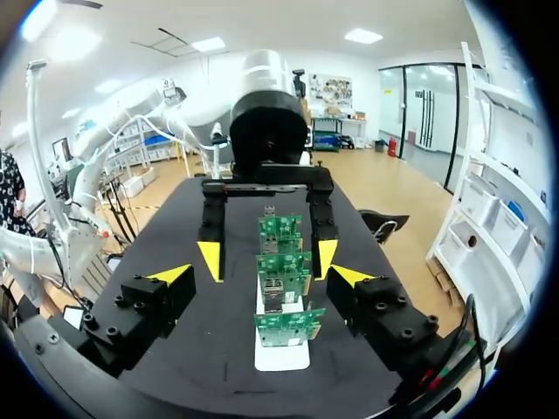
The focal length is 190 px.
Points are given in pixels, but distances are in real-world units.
**Question:** how far away is pixel x=345, y=136 from pixel x=336, y=122
A rough figure will do.
**Answer:** about 40 centimetres

**Question:** Pixel x=148, y=91 — depth? A rough figure will do.
**Answer:** about 43 centimetres

**Question:** the depth at pixel x=170, y=159? A rough figure will do.
**Answer:** about 421 centimetres

**Question:** Between pixel x=251, y=323 and pixel x=369, y=84, how far is it? A rough figure will do.
**Answer:** about 525 centimetres

**Question:** Please give distance of pixel x=148, y=91 from pixel x=170, y=159. A rough figure will do.
**Answer:** about 441 centimetres

**Question:** From the camera, how far is pixel x=411, y=166? A rough figure will do.
**Answer:** about 303 centimetres

**Question:** Looking at this photo, what's the depth of pixel x=369, y=84? A rough figure will do.
**Answer:** about 345 centimetres

**Question:** What is the depth value of pixel x=336, y=122? A rough figure will do.
**Answer:** about 393 centimetres

